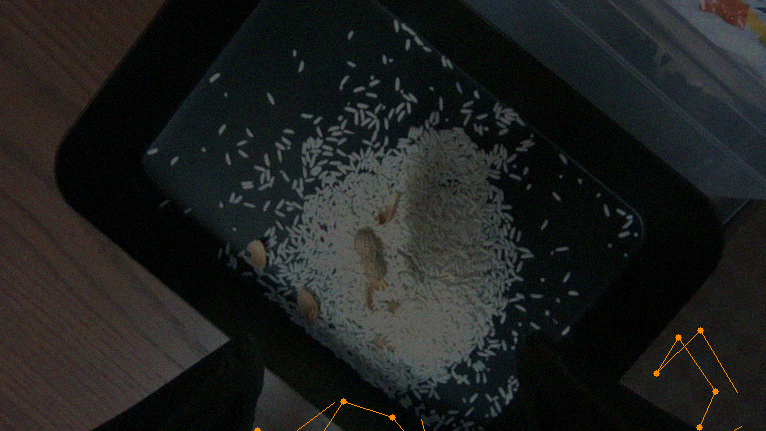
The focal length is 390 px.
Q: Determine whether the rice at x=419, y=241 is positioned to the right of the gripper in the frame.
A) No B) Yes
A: B) Yes
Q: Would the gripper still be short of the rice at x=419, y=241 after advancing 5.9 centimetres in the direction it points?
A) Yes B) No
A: A) Yes
